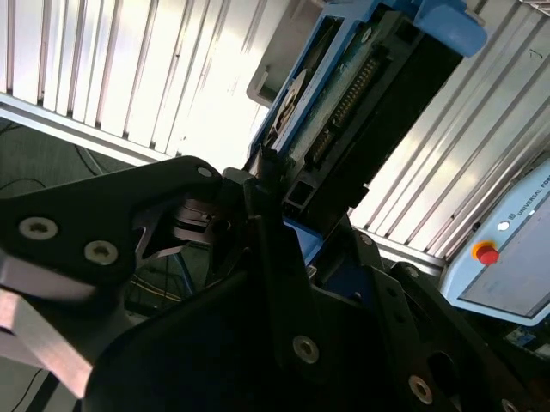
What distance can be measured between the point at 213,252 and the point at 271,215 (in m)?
0.024

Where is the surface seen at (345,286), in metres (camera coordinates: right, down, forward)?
(0.024, 0.027, 0.112)

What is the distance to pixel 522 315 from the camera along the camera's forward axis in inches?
24.43

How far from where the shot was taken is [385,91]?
0.336 feet

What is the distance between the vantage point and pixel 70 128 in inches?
19.39

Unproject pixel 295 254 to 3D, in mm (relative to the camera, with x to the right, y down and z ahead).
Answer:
(6, 13, 90)

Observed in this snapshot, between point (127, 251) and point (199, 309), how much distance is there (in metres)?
0.019

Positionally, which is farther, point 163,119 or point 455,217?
point 455,217

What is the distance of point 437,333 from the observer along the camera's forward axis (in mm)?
99

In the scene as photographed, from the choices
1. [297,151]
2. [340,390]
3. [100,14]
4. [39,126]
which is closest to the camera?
[340,390]

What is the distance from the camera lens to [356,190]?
0.385 feet

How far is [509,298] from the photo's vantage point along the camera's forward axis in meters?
0.598

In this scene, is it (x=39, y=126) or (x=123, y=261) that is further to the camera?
(x=39, y=126)

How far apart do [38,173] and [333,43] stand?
5.470 ft

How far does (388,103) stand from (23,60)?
522 millimetres

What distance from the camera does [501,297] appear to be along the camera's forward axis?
596mm

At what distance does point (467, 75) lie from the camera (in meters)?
0.443

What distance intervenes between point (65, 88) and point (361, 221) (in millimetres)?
476

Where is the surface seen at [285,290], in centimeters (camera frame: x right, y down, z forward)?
(0.3, 1.9, 7.7)

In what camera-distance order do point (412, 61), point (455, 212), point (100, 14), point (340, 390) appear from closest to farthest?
point (340, 390), point (412, 61), point (100, 14), point (455, 212)

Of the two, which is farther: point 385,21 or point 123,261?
point 385,21

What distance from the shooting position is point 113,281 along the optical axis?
0.208 feet

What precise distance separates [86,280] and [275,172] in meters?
0.087
